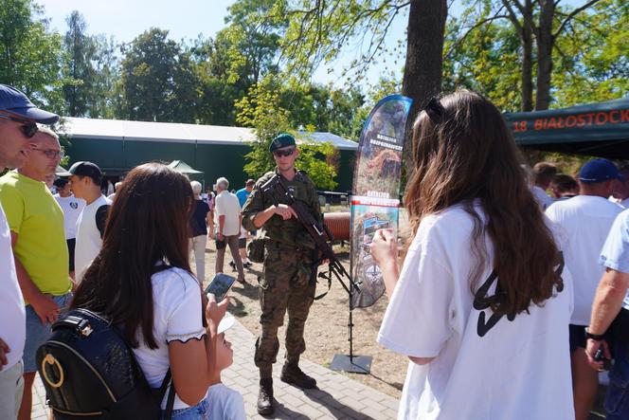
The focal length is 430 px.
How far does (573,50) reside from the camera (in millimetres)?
11828

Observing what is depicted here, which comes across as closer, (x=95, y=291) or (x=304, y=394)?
(x=95, y=291)

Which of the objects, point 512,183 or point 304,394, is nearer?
point 512,183

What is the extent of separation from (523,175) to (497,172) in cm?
11

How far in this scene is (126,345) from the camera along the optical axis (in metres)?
1.38

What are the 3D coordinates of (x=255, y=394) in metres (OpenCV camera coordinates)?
(-0.52, 1.62, 3.74)

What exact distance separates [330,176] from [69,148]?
14.8 m

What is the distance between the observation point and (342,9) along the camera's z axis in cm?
844

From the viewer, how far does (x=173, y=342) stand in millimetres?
1402

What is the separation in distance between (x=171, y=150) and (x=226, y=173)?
3.52m

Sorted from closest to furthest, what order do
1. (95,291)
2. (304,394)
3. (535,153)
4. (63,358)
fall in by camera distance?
1. (63,358)
2. (95,291)
3. (304,394)
4. (535,153)

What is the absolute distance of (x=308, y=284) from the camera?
3768mm

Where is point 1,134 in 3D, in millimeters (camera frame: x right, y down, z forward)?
(-1342, -325, 1826)

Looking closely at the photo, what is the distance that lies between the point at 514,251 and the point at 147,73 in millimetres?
48748

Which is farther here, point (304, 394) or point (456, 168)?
point (304, 394)

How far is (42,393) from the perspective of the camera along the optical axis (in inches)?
149

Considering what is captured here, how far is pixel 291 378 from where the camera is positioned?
3.88 m

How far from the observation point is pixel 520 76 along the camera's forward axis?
45.3ft

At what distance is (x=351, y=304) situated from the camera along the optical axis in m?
4.16

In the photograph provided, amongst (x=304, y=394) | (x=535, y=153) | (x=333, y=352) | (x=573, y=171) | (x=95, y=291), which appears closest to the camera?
(x=95, y=291)

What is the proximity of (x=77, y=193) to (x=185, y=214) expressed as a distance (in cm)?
238

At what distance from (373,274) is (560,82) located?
11903 mm

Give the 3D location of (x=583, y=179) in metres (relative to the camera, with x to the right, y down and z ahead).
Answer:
(1.99, -0.22, 3.16)
